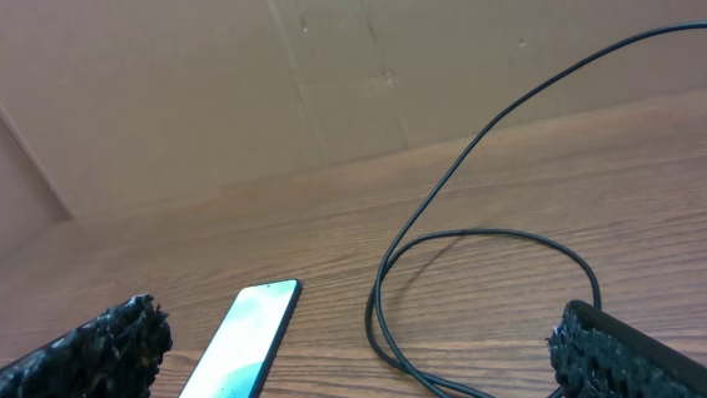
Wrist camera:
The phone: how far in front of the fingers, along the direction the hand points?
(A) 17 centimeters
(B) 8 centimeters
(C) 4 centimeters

(A) 17 centimeters

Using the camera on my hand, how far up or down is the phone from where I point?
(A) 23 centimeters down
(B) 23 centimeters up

(A) 23 centimeters down

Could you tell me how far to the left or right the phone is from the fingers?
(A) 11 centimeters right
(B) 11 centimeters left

(B) 11 centimeters left

